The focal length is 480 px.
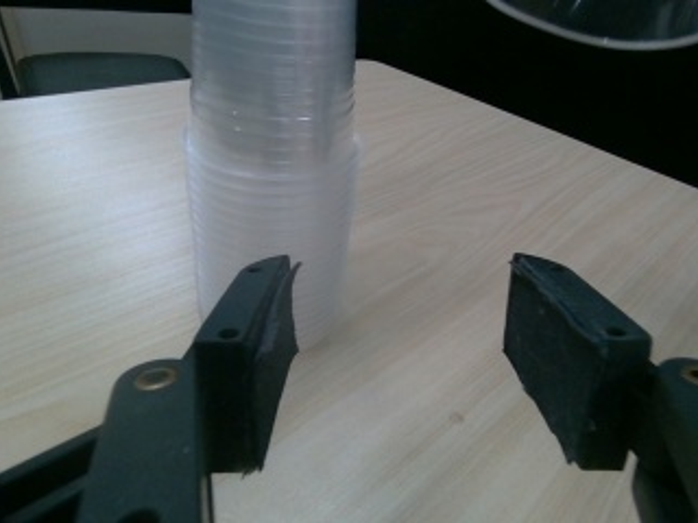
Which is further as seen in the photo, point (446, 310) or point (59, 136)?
point (59, 136)

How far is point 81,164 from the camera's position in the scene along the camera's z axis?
343 millimetres

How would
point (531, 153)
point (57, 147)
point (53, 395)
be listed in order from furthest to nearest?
point (531, 153) > point (57, 147) > point (53, 395)

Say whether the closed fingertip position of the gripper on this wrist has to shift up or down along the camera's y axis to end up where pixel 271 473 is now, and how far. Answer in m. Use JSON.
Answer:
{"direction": "down", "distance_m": 0.072}

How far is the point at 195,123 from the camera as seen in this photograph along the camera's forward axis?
0.170 metres

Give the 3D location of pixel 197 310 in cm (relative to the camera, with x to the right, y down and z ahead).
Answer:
(-7.6, 2.5, 24.0)

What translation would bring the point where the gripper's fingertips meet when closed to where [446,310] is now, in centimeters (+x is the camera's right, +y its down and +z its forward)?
(4.2, 2.0, 14.8)

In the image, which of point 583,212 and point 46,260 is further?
point 583,212

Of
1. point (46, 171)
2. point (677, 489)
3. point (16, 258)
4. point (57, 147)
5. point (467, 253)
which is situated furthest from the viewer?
point (57, 147)

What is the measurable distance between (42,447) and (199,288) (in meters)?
0.085

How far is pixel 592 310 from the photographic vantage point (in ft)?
0.254

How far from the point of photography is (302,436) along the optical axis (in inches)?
7.52

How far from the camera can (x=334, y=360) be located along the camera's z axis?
0.224 m

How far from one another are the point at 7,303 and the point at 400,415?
19.4cm

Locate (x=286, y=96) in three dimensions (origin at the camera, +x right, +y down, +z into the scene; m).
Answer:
(-0.020, -0.054, 0.156)

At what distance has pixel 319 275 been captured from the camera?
0.676ft

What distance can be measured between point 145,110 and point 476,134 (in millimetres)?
322

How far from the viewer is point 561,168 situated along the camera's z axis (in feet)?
1.440

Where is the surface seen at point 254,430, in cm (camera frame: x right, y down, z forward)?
(-1.5, 2.7, 7.5)

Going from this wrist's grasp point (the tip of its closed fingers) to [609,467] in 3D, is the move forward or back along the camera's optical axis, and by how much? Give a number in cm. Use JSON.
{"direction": "back", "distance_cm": 3.8}

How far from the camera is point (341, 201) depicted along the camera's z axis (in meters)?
0.192

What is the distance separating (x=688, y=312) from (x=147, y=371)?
0.321m

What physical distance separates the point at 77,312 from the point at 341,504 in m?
0.155

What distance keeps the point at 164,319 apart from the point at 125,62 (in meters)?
1.253

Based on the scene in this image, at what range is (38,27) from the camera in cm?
126.0

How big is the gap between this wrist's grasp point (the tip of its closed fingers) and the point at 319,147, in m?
0.078

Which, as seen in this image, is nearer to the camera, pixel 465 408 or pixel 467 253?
pixel 465 408
